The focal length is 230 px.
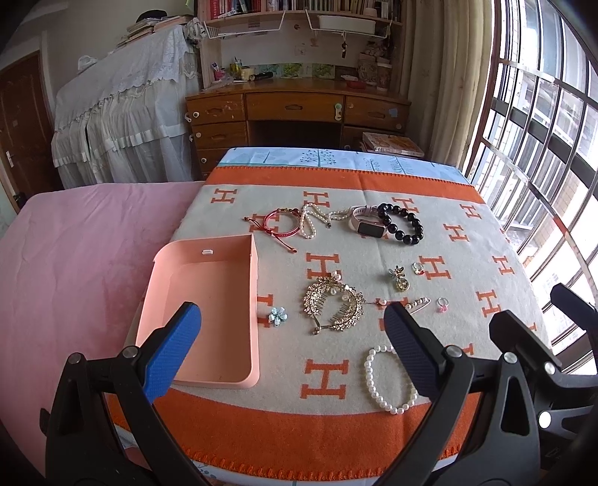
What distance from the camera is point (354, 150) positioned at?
1129mm

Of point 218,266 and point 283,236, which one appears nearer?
point 218,266

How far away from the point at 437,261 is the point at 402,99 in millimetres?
1023

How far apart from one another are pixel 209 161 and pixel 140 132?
49.0cm

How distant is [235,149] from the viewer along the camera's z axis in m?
0.578

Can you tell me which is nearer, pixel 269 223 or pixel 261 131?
pixel 269 223

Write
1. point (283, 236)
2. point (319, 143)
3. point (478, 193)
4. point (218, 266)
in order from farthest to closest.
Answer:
point (319, 143), point (478, 193), point (283, 236), point (218, 266)

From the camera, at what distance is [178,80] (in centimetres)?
99.4

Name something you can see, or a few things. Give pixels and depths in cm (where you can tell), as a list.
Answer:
- pink tray (209,299): 26.5 cm
- orange-and-cream blanket (373,426)

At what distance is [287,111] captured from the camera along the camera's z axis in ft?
3.419

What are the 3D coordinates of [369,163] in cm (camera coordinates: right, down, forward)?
(18.5, -17.1, 51.9)

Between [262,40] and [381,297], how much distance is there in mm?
1685

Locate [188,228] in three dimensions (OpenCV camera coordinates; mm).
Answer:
(-178, -8, 361)

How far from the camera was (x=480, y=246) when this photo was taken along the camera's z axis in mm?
321

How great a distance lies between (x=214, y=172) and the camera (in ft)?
1.589

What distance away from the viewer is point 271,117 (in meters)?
1.073

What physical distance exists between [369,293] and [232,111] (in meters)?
1.138

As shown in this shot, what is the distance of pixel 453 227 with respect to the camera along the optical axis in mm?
357
